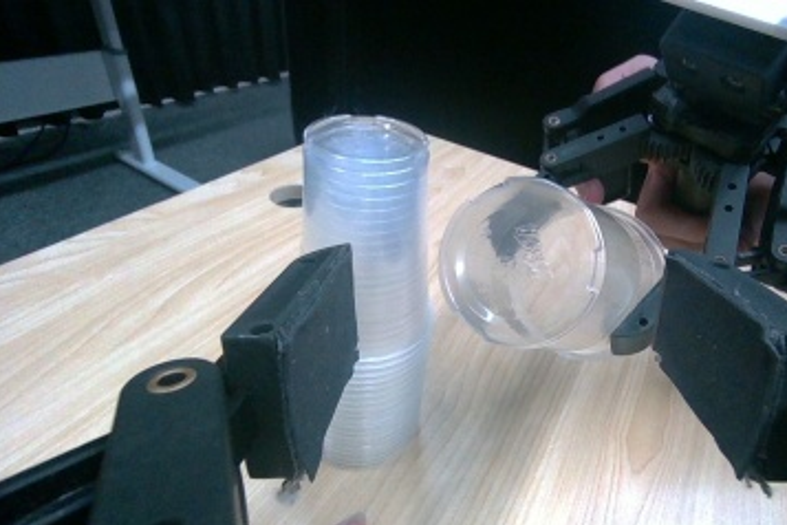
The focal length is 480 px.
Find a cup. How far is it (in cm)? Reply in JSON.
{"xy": [552, 261], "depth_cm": 13.2}
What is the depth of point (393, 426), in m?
0.261
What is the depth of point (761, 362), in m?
0.071
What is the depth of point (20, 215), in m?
1.377
